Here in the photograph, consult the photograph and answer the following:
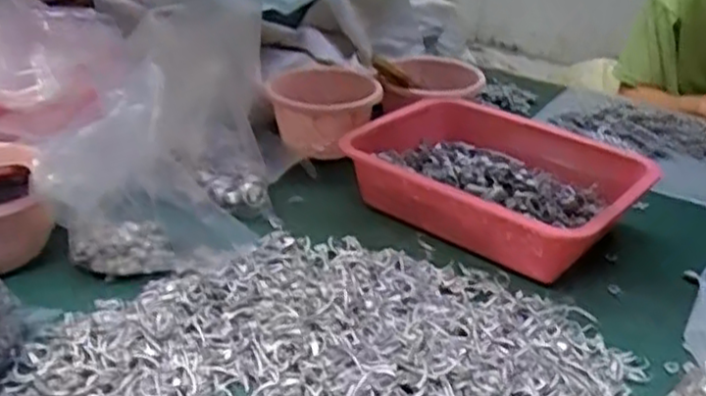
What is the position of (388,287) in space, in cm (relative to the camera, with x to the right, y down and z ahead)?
(3.3, 8.2, 66.3)

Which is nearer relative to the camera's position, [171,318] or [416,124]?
[171,318]

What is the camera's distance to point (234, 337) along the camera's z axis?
0.60 m

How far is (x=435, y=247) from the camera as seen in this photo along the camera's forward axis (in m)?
0.74

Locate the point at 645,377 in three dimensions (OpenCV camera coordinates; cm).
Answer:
(23.9, 14.7, 59.5)

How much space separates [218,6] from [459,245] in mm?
374

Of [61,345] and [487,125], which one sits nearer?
[61,345]

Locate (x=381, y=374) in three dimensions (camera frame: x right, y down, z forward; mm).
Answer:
(23, 138, 569)

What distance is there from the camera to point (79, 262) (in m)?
0.69

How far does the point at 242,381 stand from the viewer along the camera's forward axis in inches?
22.37

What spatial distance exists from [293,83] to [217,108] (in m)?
0.11

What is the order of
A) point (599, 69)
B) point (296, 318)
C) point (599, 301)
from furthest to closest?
point (599, 69), point (599, 301), point (296, 318)

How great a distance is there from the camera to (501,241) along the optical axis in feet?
2.34

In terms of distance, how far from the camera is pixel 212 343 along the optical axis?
0.59 metres

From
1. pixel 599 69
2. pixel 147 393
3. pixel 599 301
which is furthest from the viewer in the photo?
pixel 599 69

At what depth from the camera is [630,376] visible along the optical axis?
0.59 meters

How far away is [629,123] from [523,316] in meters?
0.46

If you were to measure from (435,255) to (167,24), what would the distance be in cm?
40.2

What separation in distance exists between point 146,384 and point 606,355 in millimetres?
375

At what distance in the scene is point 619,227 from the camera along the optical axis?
78.8 cm

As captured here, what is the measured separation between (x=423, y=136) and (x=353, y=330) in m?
0.31

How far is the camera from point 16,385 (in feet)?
1.82

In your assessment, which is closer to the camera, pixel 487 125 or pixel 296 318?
pixel 296 318
